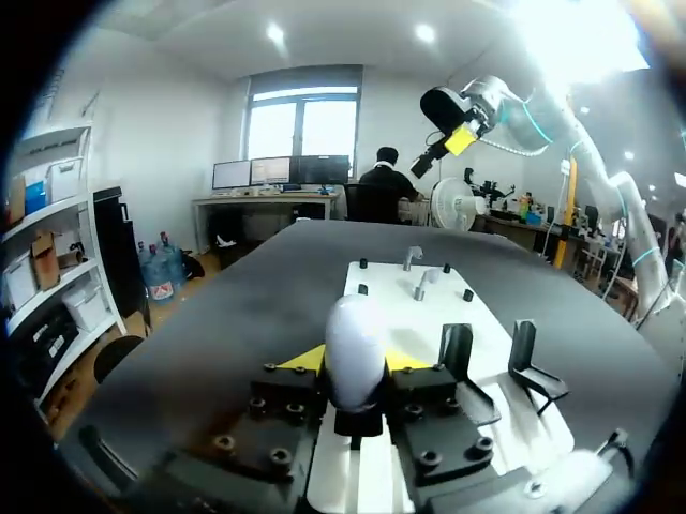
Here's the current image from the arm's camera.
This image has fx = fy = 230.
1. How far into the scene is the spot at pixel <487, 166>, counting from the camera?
230.8 centimetres.
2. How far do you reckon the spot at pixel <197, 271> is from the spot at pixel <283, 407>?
235.0 centimetres.
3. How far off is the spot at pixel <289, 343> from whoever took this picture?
16.9 centimetres.
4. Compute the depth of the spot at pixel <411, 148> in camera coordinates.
252.3 centimetres.
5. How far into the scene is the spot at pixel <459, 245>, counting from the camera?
48.8 centimetres.
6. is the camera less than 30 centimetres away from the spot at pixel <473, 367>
Yes.
